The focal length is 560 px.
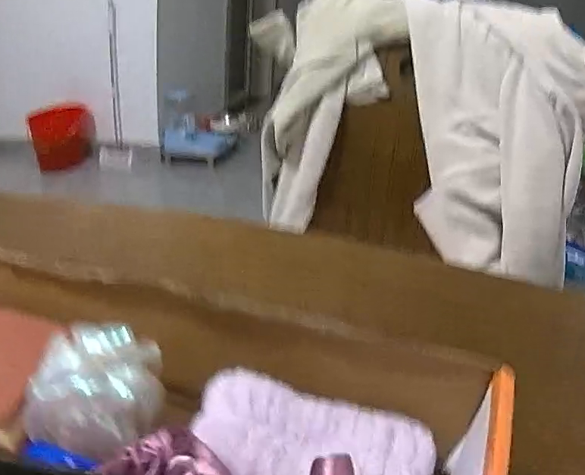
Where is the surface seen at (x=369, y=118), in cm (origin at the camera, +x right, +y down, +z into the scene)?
(12.0, -19.6, 90.1)

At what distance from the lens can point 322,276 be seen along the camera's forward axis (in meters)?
0.392

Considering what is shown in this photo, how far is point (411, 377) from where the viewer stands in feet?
0.718

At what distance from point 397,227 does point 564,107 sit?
0.340 metres

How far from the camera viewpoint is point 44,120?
267.7 cm

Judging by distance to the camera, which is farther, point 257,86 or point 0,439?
point 257,86

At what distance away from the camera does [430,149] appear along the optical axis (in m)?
0.853

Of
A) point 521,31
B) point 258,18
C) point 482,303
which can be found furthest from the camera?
point 258,18

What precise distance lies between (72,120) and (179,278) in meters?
2.635

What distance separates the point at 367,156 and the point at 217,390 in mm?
738

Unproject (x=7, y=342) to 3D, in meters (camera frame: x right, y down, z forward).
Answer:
(-0.149, 0.046, 0.264)

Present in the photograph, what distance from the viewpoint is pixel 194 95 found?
3.014 m

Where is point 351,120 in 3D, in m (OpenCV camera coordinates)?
(0.093, -0.194, 0.907)

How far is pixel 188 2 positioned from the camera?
8.888ft

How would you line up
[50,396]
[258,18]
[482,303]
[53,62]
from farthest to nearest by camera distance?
[258,18] > [53,62] > [482,303] > [50,396]

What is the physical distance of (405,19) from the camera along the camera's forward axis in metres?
0.848

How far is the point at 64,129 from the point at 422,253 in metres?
2.317

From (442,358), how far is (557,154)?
0.675m

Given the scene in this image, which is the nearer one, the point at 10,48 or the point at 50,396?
the point at 50,396

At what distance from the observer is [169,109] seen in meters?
2.783

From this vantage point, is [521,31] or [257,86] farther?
[257,86]

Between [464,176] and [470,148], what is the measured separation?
46mm

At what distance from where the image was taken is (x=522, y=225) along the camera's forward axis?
0.801m
